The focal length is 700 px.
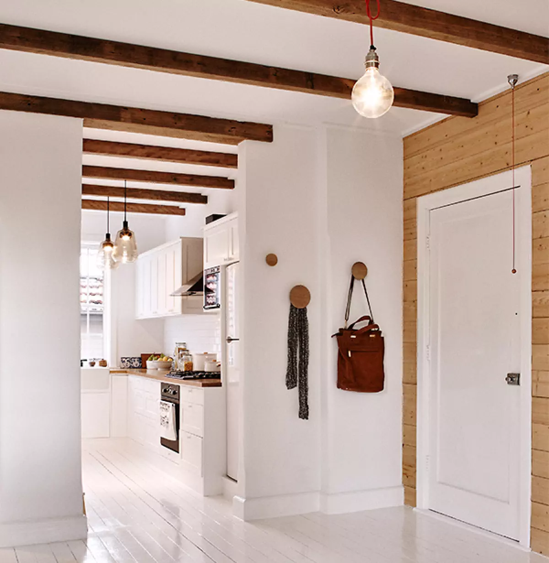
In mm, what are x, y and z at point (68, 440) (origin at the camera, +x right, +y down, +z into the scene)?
(-1353, 1044, 4598)

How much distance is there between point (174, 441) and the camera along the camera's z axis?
6.47 metres

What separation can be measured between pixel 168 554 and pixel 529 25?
3.63 metres

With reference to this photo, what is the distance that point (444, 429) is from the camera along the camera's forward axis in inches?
199

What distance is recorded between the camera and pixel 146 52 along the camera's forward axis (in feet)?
12.9

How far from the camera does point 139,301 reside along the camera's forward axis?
9.32 meters

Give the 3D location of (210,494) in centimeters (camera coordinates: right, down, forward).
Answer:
(-53, 174, 572)

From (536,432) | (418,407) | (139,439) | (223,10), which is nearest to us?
(223,10)

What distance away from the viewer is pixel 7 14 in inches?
139

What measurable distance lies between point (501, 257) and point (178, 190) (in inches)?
173

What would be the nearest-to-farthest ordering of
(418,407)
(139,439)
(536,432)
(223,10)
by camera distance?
1. (223,10)
2. (536,432)
3. (418,407)
4. (139,439)

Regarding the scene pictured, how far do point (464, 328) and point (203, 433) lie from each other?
2.28 metres

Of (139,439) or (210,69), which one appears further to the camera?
(139,439)

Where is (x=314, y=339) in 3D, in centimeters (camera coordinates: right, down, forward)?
(31, 45, 538)

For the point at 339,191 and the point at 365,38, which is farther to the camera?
the point at 339,191

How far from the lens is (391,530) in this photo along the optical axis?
4.73 meters

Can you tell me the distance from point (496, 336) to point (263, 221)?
1.87 metres

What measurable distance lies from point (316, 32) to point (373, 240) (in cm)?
207

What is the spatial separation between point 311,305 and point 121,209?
390 cm

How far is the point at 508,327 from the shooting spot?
14.8 feet

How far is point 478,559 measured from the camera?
4.12m

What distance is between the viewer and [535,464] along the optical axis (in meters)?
4.23
